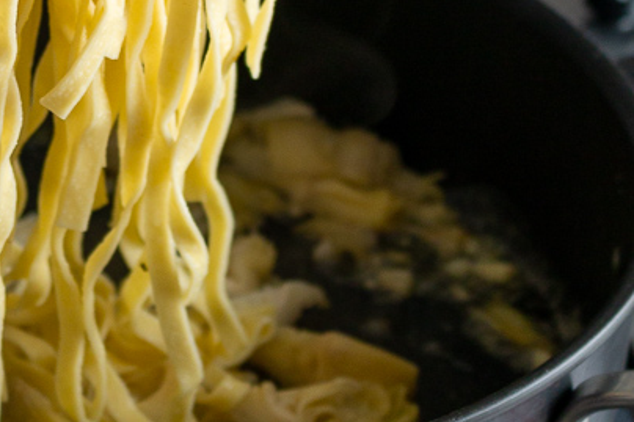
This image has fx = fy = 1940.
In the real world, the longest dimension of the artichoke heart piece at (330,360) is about 4.4 cm.
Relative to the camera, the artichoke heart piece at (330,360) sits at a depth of 52.7 cm.
